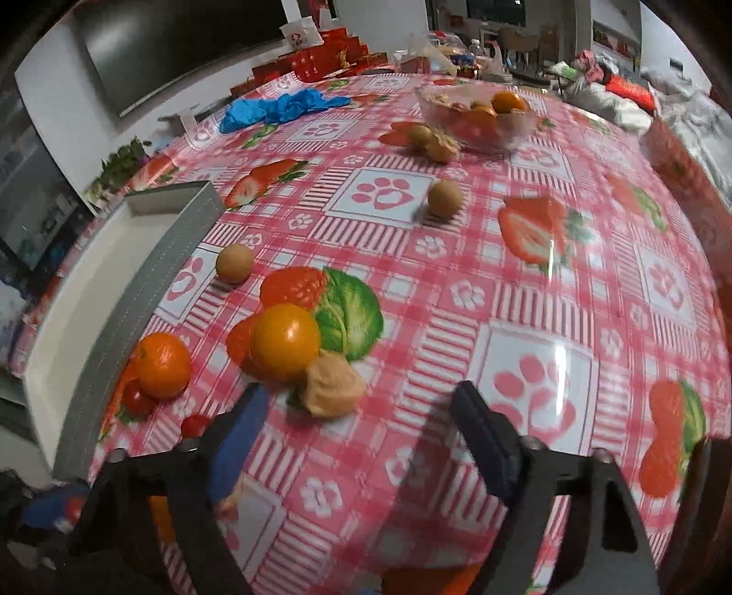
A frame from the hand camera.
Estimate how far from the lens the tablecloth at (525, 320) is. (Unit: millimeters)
132 millimeters

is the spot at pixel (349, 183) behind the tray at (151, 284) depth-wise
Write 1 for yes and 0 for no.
1

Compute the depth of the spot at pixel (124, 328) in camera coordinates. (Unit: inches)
6.0 inches

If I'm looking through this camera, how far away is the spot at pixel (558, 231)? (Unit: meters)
0.159 meters

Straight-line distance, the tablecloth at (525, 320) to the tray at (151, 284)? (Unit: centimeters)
25.1 centimeters

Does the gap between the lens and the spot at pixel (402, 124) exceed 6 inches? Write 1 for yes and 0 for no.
1

